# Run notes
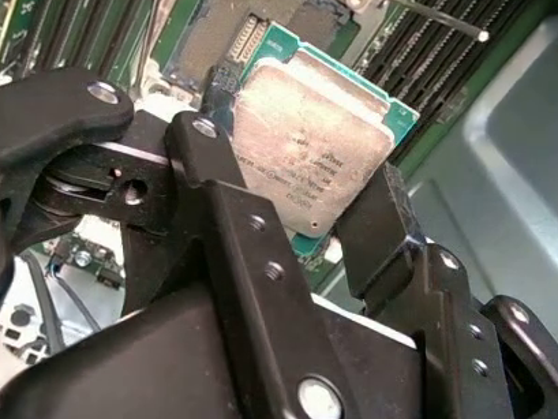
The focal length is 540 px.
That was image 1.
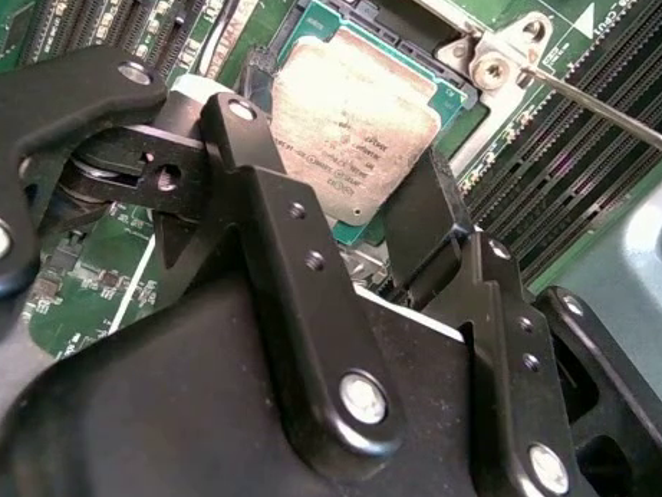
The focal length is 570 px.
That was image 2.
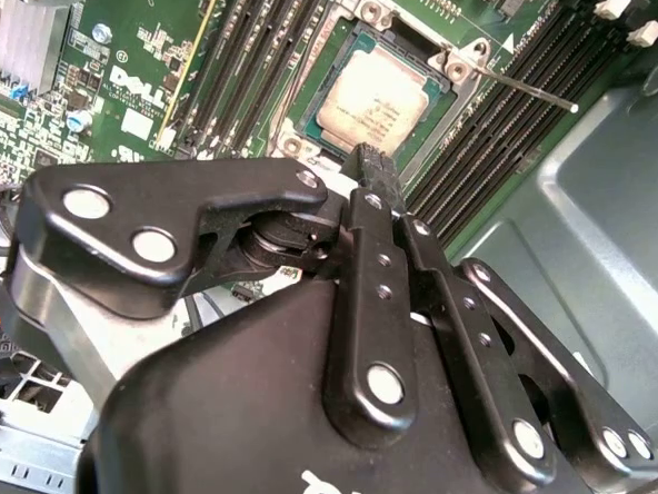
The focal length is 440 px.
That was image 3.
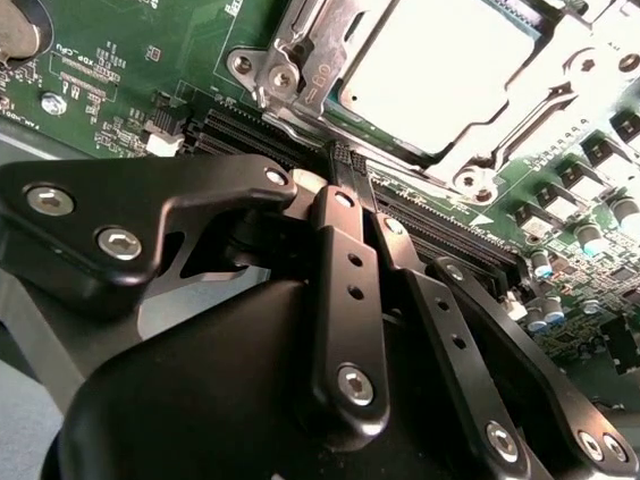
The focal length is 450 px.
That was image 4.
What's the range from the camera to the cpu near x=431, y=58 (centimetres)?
~12.5 cm
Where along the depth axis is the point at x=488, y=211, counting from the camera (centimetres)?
~17.2 cm
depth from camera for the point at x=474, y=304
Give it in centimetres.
~11.9 cm
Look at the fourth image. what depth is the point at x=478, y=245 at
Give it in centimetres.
~18.1 cm
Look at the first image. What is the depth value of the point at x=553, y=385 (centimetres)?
~10.8 cm
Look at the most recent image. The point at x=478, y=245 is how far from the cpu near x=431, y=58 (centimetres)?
~8.3 cm
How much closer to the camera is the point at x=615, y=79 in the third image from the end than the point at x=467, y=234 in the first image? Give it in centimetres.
5.1 cm
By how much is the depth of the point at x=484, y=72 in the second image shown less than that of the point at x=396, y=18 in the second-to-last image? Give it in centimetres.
5.2 cm
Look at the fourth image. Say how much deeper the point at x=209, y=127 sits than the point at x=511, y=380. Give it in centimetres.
~4.4 cm
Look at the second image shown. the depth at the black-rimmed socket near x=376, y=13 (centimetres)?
~13.2 cm
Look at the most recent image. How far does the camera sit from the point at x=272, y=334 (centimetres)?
~8.1 cm
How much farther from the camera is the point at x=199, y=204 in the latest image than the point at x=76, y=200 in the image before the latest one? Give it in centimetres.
2.6 cm
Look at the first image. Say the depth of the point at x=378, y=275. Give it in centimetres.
~13.5 cm
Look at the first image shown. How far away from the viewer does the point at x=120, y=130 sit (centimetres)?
~10.6 cm
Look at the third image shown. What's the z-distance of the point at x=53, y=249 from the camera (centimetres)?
~6.8 cm
